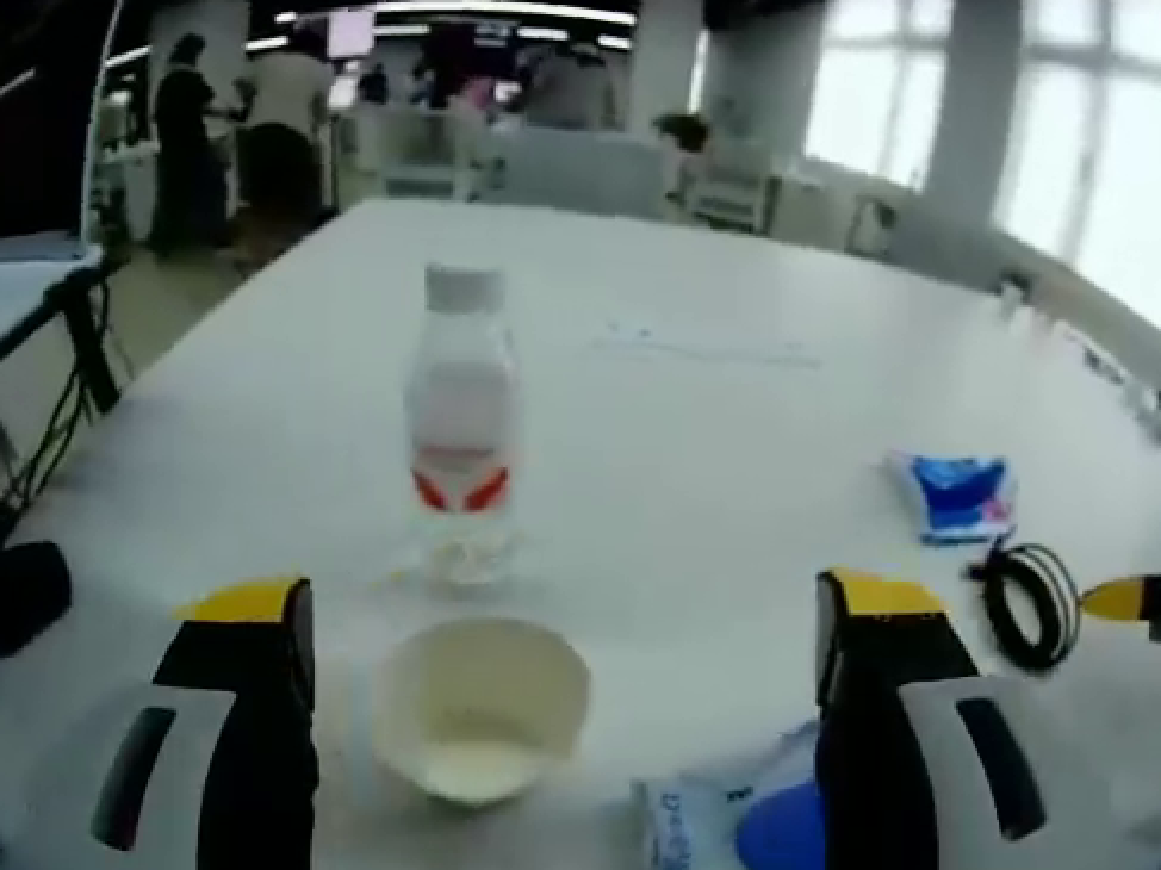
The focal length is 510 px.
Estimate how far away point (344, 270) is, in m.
0.65
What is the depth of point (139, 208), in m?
2.84
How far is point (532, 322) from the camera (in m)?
0.56
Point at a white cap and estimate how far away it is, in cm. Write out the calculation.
Pixel: (456, 291)
Edge pixels: (427, 289), (501, 289)
Apparent span = 501 - 427 = 74 px
Real span: about 2.8 cm
Distance = focal length * real span / apparent span = 510 * 2.8 / 74 = 19.3 cm
